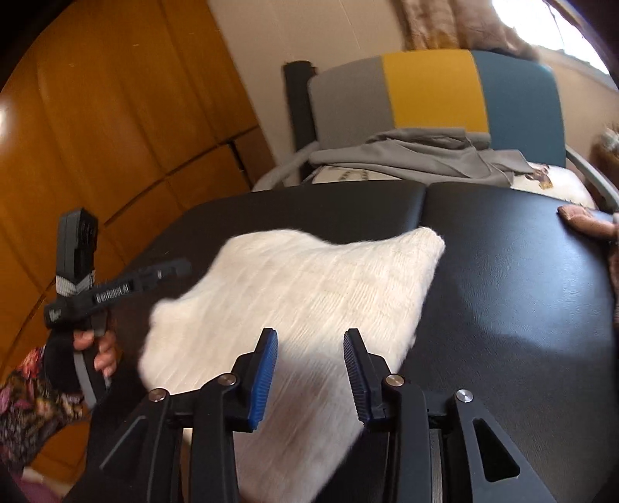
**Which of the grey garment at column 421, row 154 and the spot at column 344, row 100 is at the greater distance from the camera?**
spot at column 344, row 100

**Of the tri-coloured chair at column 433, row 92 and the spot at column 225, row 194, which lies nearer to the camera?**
tri-coloured chair at column 433, row 92

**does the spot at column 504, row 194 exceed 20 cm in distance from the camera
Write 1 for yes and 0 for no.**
1

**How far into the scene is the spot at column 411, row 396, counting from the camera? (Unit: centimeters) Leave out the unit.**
6.4

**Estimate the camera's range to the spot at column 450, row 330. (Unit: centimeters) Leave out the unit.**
19.5

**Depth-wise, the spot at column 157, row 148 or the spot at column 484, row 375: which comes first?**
spot at column 484, row 375

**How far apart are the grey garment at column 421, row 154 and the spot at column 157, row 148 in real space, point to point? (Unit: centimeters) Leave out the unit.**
116.8

